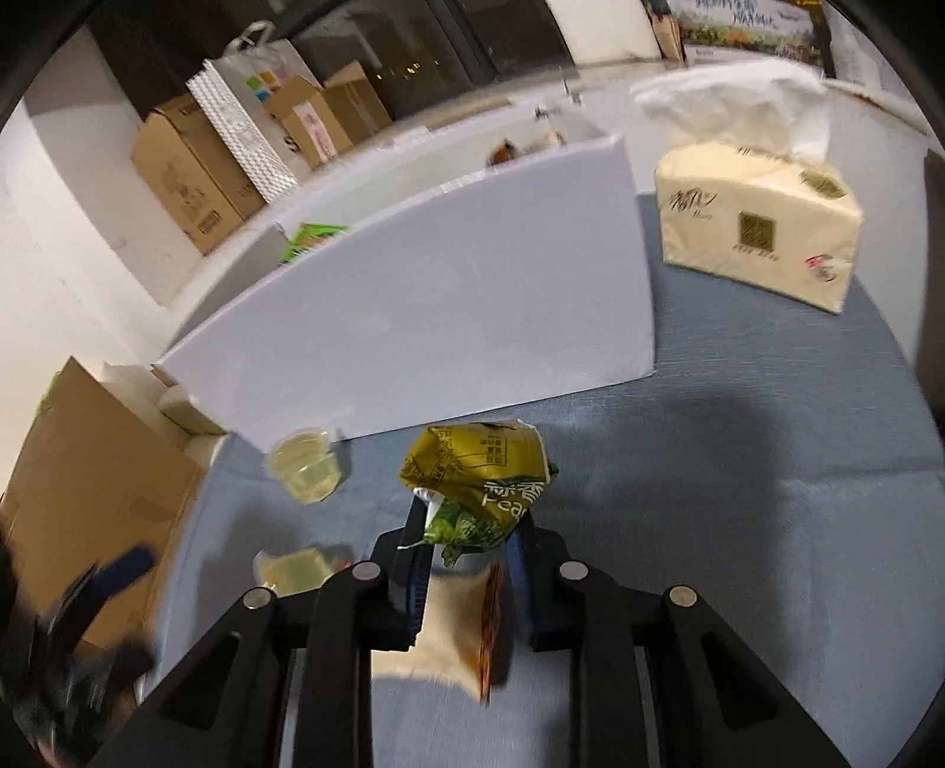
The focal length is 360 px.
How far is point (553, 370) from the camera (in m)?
0.173
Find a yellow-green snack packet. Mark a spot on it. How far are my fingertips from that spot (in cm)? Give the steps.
Where the fingertips would meet: pixel (468, 509), depth ≈ 12.9 cm
Yellow-green snack packet: pixel (477, 475), depth ≈ 9.3 cm
Ahead = object depth - fingertip depth = 9.3 - 12.9 = -3.6 cm
Right of the fingertips ≈ 0.2 cm
Down from the fingertips ≈ -1.9 cm
Distance = √(ahead² + right² + down²) = √((-3.6)² + 0.2² + (-1.9)²) = 4.1 cm
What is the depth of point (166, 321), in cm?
65.3
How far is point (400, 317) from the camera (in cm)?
15.0
